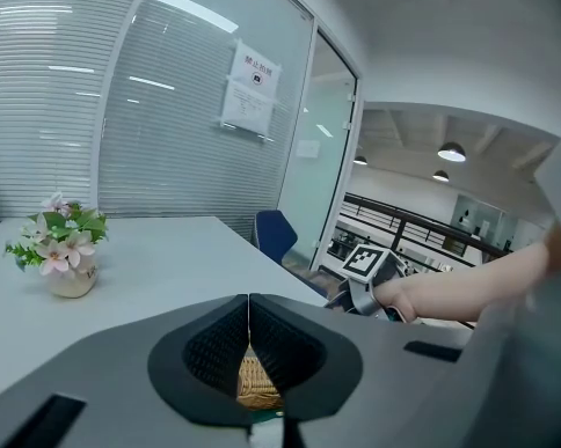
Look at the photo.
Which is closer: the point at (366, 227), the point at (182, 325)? the point at (182, 325)
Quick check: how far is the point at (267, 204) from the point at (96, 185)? 0.985 m
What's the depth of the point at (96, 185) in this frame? 0.441 m
